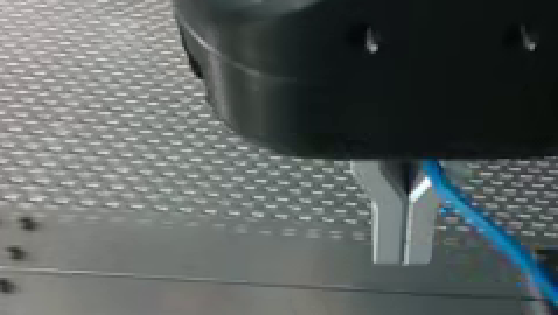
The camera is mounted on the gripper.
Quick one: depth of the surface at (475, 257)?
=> 0.583 m
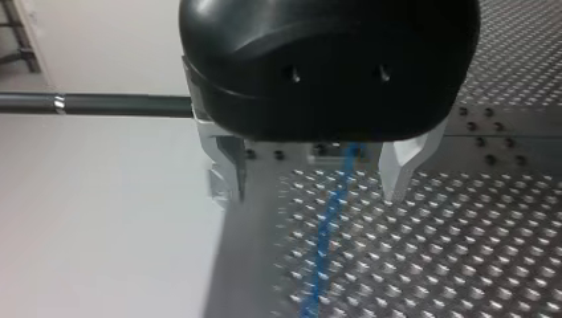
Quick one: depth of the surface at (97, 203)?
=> 0.393 m
